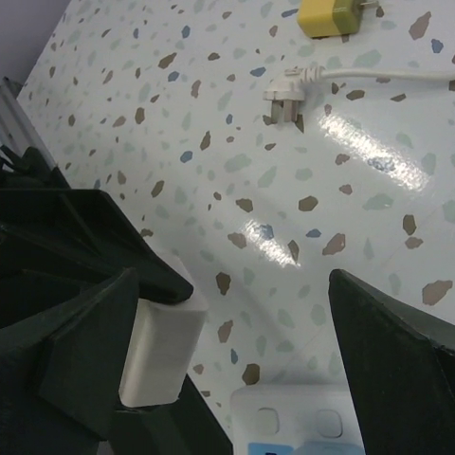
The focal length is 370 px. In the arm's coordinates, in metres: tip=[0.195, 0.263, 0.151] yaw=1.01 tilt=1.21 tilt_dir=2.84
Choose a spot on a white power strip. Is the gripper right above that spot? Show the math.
White power strip: pixel (278, 419)
Going straight down, the gripper lands at: (343, 300)
Gap right in the picture ~ -0.039 m
Gap up in the picture ~ -0.077 m
Picture right, in the arm's axes = (cos(yaw), sin(yaw)) = (cos(1.01), sin(1.01)) = (0.532, 0.847)
Picture up, in the arm's axes = (-sin(yaw), cos(yaw)) = (-0.847, 0.532)
Move = gap right * picture right + gap up * picture up = -0.039 * (0.532, 0.847) + (-0.077) * (-0.847, 0.532) = (0.044, -0.074) m
Goal = tip + move = (0.195, 0.263) + (0.044, -0.074) = (0.239, 0.189) m
Length of the move = sqrt(0.044**2 + (-0.074)**2) = 0.086 m
Lined up (within 0.02 m)? 0.086 >= 0.02, so no
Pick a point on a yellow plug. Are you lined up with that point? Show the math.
Yellow plug: pixel (321, 18)
Going straight down, the gripper lands at: (343, 300)
Gap right in the picture ~ 0.010 m (measured parallel to the ground, though from here the point appears left of the landing spot)
Gap up in the picture ~ 0.210 m
Picture right, in the arm's axes = (cos(yaw), sin(yaw)) = (cos(1.01), sin(1.01)) = (0.532, 0.847)
Picture up, in the arm's axes = (-sin(yaw), cos(yaw)) = (-0.847, 0.532)
Move = gap right * picture right + gap up * picture up = 0.010 * (0.532, 0.847) + 0.210 * (-0.847, 0.532) = (-0.173, 0.120) m
Goal = tip + move = (0.195, 0.263) + (-0.173, 0.120) = (0.022, 0.383) m
Length of the move = sqrt((-0.173)**2 + 0.120**2) = 0.211 m
Lined up (within 0.02 m)? 0.211 >= 0.02, so no
